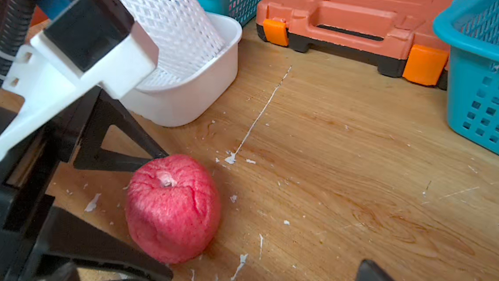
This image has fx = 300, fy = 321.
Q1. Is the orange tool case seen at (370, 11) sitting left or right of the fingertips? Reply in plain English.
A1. Relative to my fingers, the orange tool case is on my right.

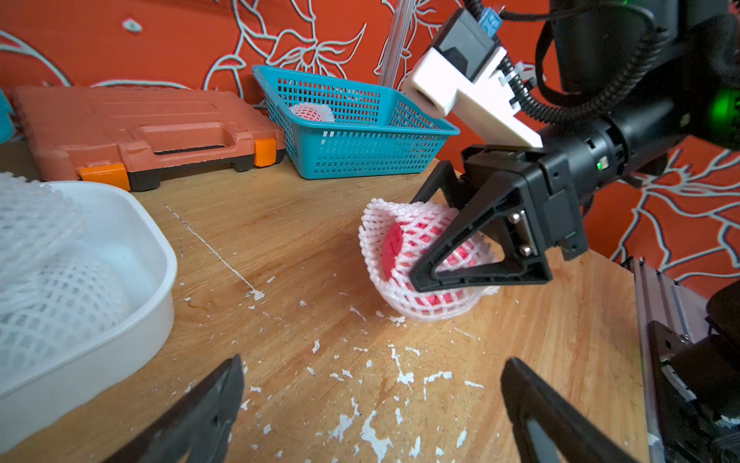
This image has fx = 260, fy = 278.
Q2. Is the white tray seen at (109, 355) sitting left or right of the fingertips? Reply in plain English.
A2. Relative to my fingers, the white tray is on my left.

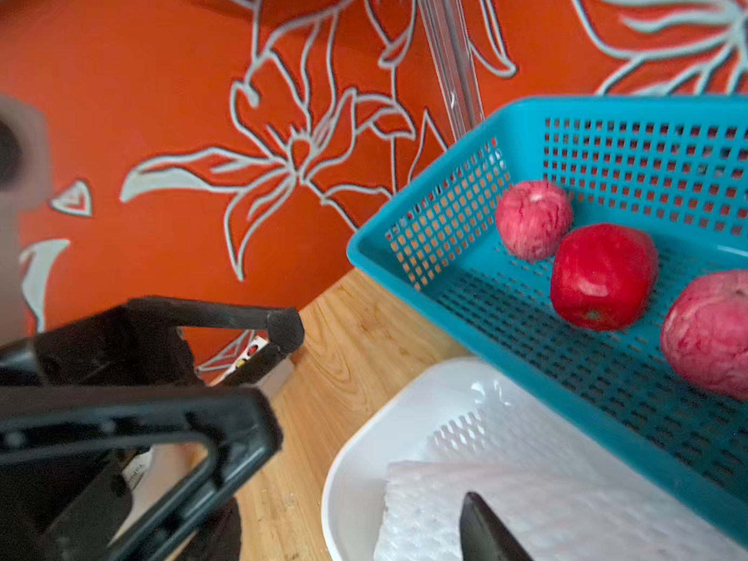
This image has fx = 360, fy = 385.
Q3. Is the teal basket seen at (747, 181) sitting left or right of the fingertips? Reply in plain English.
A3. Relative to my fingers, the teal basket is on my right.

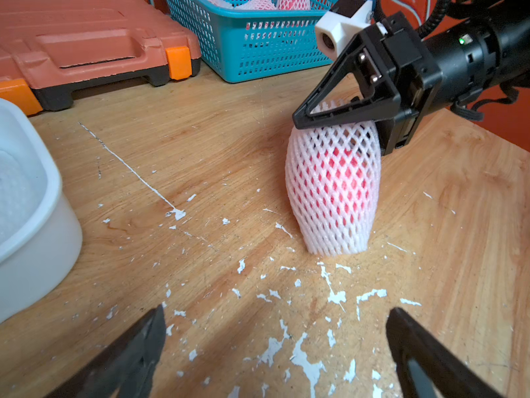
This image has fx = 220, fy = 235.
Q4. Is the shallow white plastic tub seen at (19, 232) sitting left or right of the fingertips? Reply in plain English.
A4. Relative to my fingers, the shallow white plastic tub is on my left.

